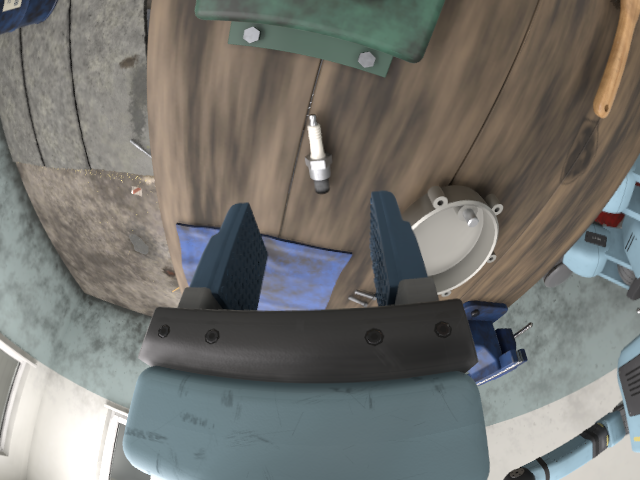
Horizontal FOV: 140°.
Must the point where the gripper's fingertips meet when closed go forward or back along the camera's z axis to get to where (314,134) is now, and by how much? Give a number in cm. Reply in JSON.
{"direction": "forward", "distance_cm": 7.4}

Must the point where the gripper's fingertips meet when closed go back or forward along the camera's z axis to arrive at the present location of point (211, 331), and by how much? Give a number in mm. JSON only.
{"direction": "back", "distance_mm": 66}

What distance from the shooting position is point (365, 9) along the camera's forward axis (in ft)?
0.306

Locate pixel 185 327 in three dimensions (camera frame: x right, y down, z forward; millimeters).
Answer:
(-40, 26, 67)

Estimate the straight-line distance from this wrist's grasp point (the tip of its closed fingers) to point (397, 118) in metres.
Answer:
0.143

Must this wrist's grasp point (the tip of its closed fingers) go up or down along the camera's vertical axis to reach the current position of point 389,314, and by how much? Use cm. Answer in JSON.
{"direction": "down", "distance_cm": 2.6}

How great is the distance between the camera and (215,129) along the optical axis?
8.48 inches

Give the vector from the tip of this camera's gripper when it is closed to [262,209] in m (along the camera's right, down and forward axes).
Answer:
(-0.060, -0.027, 0.151)

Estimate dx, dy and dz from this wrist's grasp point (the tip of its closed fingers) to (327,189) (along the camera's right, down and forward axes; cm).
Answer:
(1.0, -4.1, 11.4)

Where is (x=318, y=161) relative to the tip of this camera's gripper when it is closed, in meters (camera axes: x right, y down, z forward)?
(0.002, -0.060, 0.086)

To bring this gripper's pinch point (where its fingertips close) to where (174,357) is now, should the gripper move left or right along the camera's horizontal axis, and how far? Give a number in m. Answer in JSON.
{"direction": "left", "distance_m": 0.037}

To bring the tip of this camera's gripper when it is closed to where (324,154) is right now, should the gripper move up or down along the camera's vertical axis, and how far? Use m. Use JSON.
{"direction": "up", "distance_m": 0.068}

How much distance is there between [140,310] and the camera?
229.6 centimetres

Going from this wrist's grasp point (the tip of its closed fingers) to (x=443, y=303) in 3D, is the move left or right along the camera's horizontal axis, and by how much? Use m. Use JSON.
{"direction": "right", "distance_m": 0.036}

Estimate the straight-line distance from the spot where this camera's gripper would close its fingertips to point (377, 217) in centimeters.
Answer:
3.9

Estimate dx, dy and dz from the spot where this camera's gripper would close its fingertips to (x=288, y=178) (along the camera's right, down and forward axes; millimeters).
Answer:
(-28, -54, 123)

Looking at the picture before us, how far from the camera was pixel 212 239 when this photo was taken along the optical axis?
4.09 inches

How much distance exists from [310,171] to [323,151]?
0.022m

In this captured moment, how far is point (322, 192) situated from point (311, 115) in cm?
7.5

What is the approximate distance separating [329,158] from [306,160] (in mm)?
21
